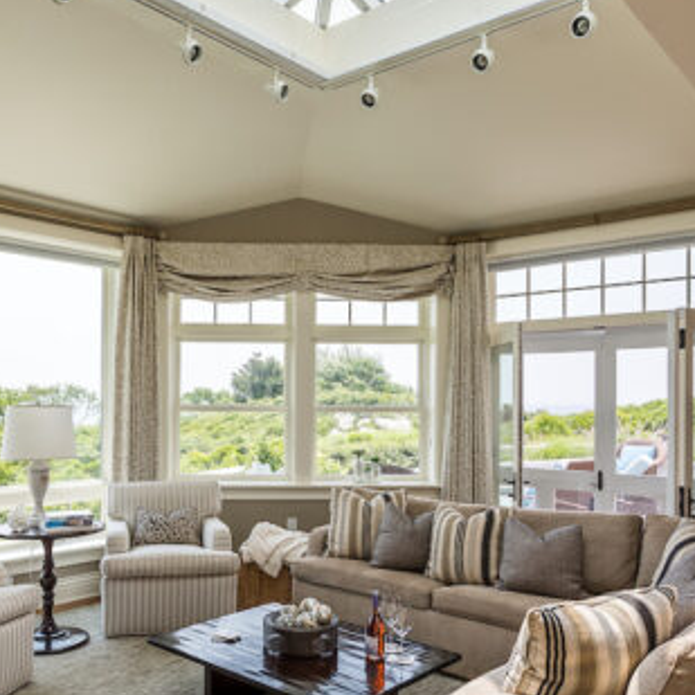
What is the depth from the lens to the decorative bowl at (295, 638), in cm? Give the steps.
Edges: (262, 632), (337, 645)
Real size parallel to the image plane: about 31.4 cm
Apparent size = sqrt((337 - 262)^2 + (645 - 632)^2) = 76 px
Focal length: about 730 px
Depth = focal length * real size / apparent size = 730 * 31.4 / 76 = 301.6 cm
